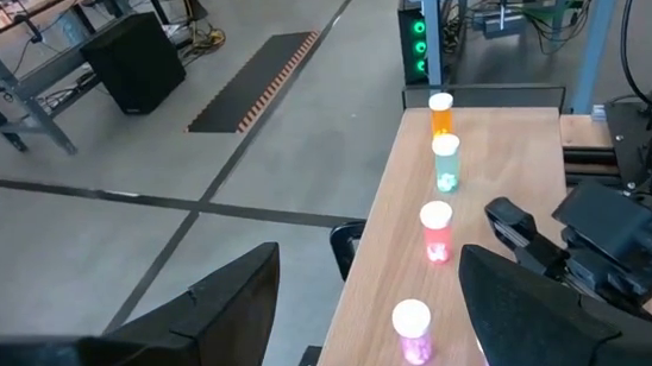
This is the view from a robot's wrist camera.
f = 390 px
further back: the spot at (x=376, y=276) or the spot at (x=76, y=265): the spot at (x=76, y=265)
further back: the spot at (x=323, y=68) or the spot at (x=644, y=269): the spot at (x=323, y=68)
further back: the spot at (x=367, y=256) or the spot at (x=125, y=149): the spot at (x=125, y=149)
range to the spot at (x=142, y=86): 10.4 feet
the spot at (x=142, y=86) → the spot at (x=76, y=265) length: 5.4 feet
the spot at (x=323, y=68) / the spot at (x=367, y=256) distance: 9.4 feet
